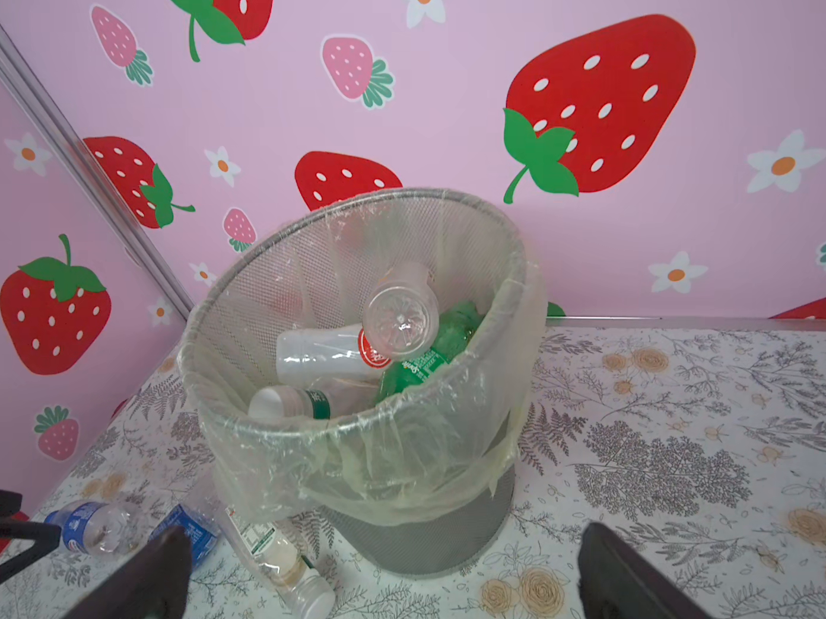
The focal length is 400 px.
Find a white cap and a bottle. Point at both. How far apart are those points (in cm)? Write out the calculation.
White cap: at (279, 401), depth ≈ 27.7 cm
Bottle: at (101, 527), depth ≈ 50.8 cm
Gap in the image plane ≈ 34.7 cm
Depth gap = 50.8 − 27.7 = 23.1 cm
Straight-line distance = √(gap in the image plane² + depth gap²) = √(34.7² + 23.1²) = 41.7 cm
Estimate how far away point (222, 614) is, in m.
0.436
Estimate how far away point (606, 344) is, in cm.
54.5
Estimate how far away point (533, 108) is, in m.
0.458
